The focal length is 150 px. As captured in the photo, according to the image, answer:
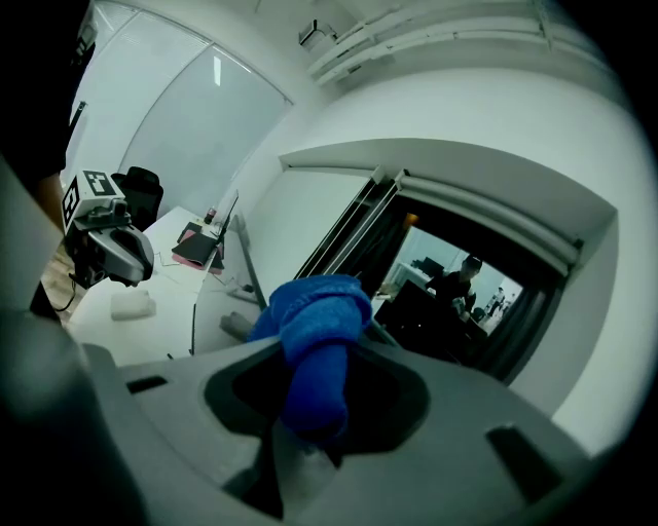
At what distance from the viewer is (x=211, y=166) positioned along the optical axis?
3.988 ft

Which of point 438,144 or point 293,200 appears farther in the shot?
point 293,200

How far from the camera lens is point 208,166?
120.0 centimetres

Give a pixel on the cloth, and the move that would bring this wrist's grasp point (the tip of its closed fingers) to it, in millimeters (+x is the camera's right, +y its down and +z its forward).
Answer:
(315, 330), offset (3, -15, -26)

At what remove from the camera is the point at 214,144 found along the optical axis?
1120 mm

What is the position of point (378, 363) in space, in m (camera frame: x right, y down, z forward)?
(0.030, 0.055, 0.071)

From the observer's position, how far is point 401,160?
0.53 metres

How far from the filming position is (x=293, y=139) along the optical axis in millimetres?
1449

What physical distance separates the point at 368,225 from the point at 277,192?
3.612 ft

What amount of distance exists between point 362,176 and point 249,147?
133.6cm

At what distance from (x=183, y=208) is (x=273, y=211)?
1.04m

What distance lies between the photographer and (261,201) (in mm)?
1599

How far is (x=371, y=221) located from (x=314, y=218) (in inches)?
12.94

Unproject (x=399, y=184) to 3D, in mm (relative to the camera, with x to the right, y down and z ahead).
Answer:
(328, -325, 581)

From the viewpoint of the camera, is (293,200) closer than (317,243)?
No

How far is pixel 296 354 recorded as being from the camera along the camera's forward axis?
82 millimetres

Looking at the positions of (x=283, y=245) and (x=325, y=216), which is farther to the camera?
(x=283, y=245)

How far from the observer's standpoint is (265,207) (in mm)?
1434
